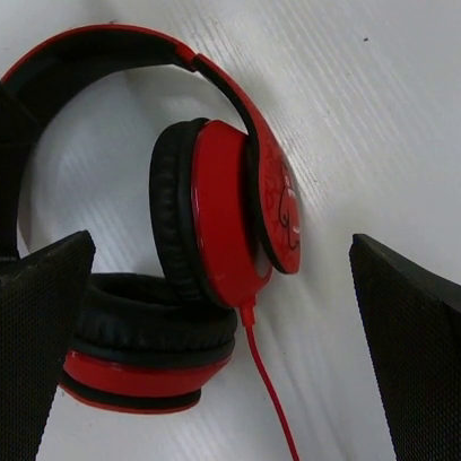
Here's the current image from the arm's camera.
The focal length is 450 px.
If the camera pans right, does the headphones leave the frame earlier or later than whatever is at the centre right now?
earlier
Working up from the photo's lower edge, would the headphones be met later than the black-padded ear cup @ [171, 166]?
no
